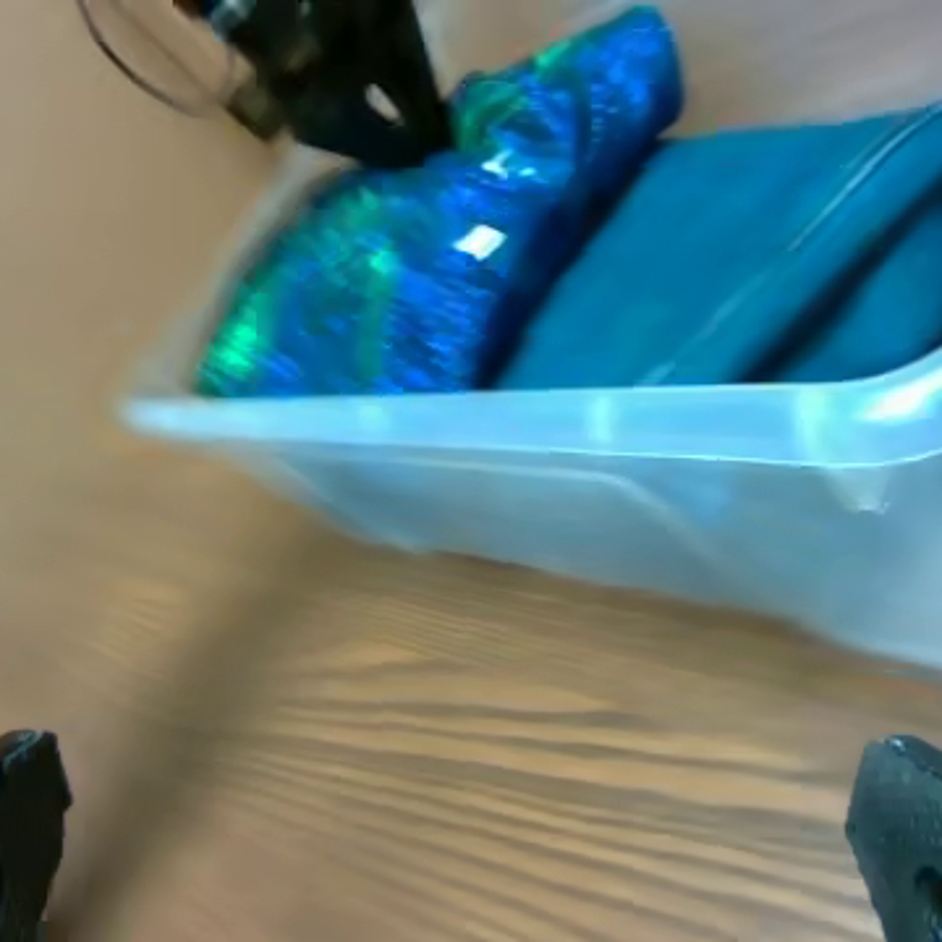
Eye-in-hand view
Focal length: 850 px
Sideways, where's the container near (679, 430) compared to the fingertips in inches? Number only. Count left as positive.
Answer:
-1.5
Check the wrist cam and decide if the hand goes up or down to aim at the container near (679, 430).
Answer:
up
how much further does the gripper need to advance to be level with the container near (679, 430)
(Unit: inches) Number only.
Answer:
2.5
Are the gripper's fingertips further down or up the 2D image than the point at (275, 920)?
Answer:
up
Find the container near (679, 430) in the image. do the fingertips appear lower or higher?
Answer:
lower
